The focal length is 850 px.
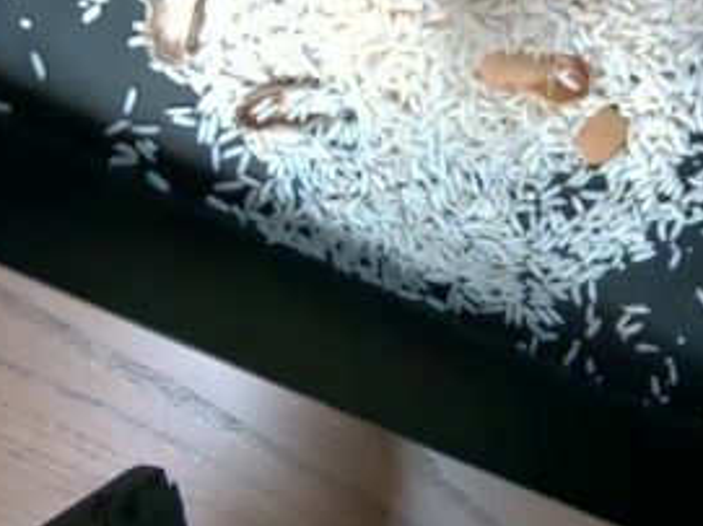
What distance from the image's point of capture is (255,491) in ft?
0.840

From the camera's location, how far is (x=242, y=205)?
0.211 metres

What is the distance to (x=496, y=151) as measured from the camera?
0.194 meters

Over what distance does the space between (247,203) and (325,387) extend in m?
0.052

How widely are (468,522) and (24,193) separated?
15.2 centimetres

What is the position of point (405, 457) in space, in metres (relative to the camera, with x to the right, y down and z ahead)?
(0.016, 0.055, 0.244)

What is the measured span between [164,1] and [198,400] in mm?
109

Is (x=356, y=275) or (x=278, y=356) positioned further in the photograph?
(x=356, y=275)

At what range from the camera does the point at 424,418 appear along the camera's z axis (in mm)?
191

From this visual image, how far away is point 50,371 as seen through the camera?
245 mm

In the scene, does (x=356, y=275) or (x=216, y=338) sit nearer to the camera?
(x=216, y=338)

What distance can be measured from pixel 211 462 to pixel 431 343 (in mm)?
80

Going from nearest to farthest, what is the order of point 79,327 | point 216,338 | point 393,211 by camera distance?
point 216,338 → point 393,211 → point 79,327

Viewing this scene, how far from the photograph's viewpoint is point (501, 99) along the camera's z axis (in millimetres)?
188

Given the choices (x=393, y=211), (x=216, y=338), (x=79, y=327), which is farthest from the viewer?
(x=79, y=327)

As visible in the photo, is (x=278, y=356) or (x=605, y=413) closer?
(x=278, y=356)

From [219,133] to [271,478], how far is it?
0.106 metres

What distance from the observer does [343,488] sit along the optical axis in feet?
0.828

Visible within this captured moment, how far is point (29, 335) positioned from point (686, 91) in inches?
7.10

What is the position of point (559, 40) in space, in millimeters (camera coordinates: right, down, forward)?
(46, -49, 180)

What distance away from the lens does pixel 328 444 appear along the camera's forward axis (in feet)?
0.805

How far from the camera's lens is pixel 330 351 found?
0.196m

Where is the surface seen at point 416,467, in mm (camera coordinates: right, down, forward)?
(19, 59, 246)
